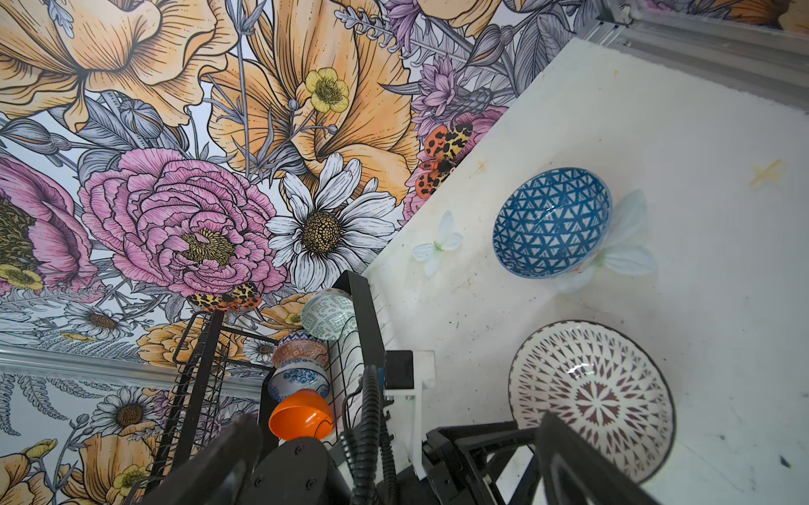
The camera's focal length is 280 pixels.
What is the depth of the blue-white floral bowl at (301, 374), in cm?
52.6
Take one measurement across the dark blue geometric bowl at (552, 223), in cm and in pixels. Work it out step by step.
Actual size ≈ 10.3 cm
Edge pixels: (522, 185), (582, 261)
Size in pixels = √((582 − 522)² + (261 − 185)²) = 97 px
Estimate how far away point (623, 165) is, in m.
0.313
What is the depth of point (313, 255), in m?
0.640
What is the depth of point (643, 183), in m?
0.293
